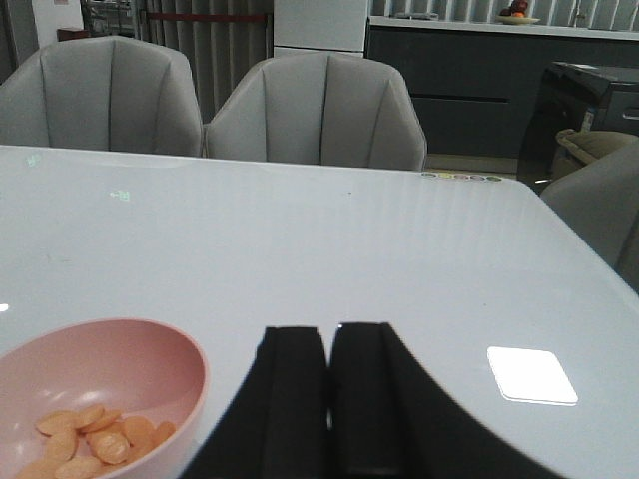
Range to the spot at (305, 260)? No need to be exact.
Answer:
0.55 metres
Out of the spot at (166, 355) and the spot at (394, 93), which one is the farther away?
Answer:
The spot at (394, 93)
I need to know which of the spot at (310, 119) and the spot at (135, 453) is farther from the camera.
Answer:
The spot at (310, 119)
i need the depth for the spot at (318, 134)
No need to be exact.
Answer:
1.16 metres
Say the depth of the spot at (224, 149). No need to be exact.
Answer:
1.07 metres
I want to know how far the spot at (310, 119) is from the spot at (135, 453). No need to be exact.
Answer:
0.94 metres
